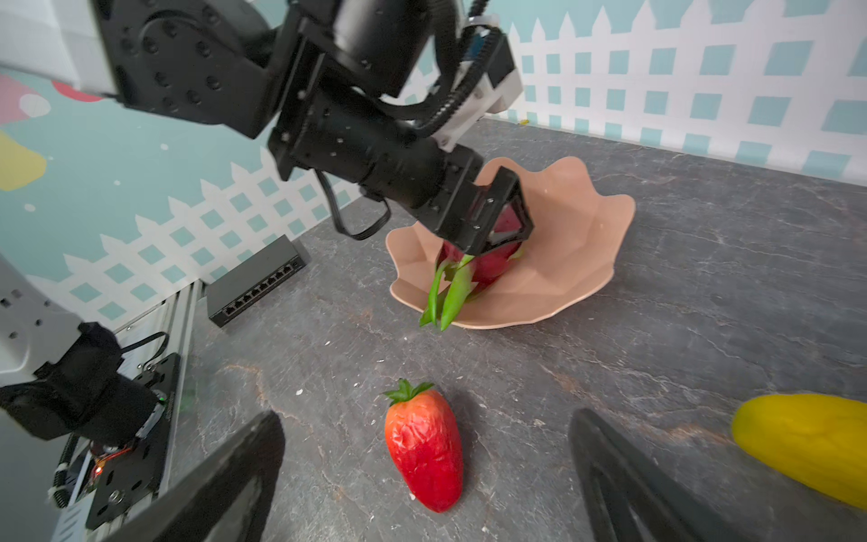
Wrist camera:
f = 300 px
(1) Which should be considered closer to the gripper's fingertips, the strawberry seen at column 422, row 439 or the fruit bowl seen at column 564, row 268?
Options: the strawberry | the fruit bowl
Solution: the strawberry
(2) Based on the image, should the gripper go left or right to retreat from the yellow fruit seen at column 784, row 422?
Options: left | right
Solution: left
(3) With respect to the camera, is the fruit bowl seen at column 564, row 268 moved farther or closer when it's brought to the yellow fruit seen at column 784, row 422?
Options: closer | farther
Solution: closer
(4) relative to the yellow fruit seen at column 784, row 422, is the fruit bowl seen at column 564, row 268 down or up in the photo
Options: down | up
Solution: up
